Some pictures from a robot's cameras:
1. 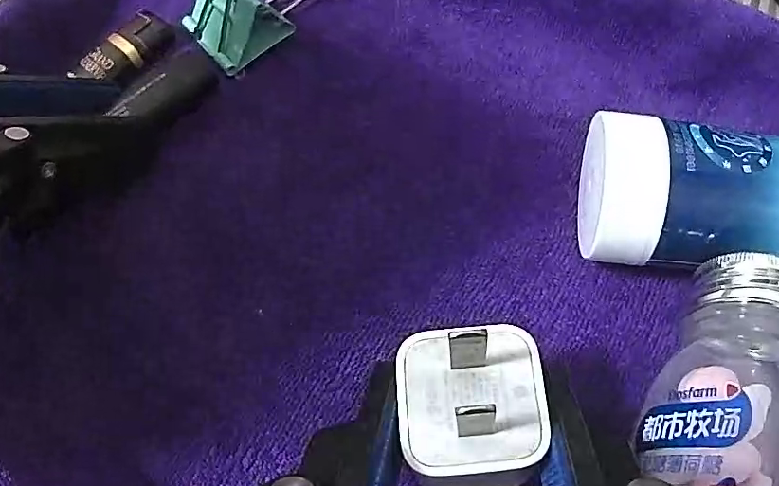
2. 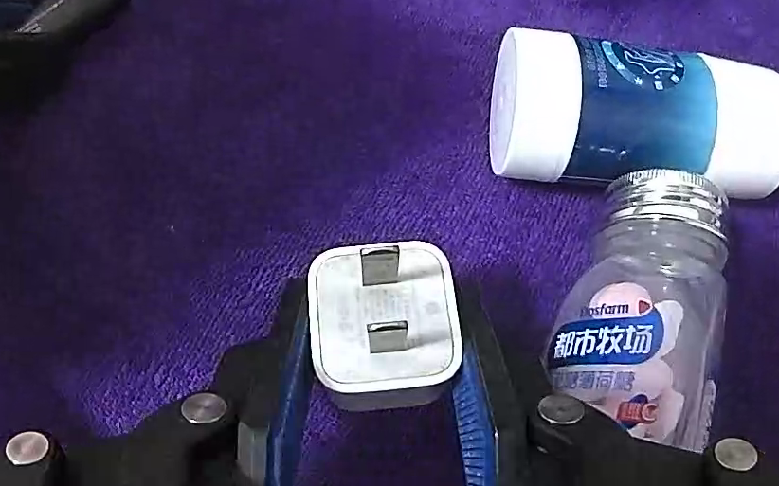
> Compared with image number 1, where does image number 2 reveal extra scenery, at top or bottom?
bottom
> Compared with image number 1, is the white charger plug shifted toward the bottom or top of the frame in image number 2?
top
